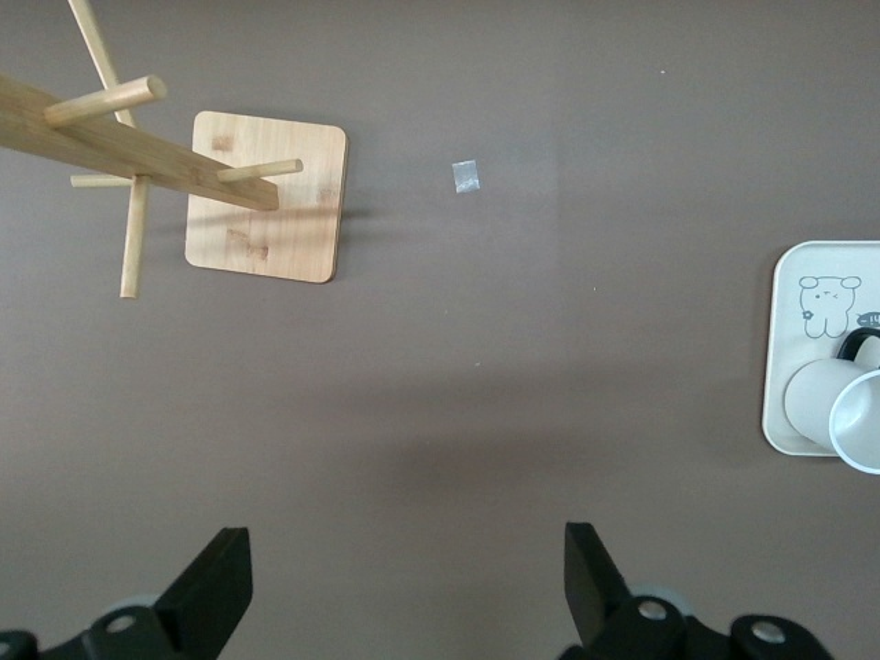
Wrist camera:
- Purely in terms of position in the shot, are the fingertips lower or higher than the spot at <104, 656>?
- higher
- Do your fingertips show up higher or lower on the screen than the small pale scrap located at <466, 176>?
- lower
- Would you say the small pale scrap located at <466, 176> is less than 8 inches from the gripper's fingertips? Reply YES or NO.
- NO
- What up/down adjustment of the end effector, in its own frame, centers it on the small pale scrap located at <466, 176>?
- up 7.5 inches
